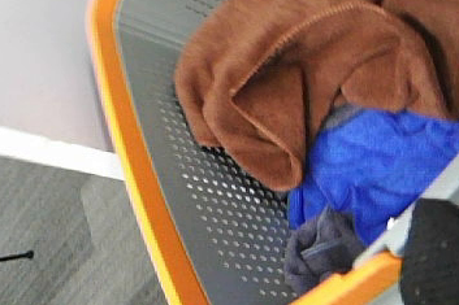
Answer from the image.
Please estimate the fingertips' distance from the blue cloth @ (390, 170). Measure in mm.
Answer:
That's about 359 millimetres.
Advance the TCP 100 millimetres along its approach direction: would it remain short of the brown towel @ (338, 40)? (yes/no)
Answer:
yes
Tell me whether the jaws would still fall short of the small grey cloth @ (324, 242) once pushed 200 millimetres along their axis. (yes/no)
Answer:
yes
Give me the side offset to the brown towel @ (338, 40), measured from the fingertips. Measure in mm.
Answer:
132 millimetres to the right, more or less.
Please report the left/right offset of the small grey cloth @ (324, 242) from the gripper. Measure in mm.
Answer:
128 millimetres to the right to line up with the small grey cloth @ (324, 242).
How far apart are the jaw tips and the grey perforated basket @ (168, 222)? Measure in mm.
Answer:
The fingertips are 322 millimetres from the grey perforated basket @ (168, 222).
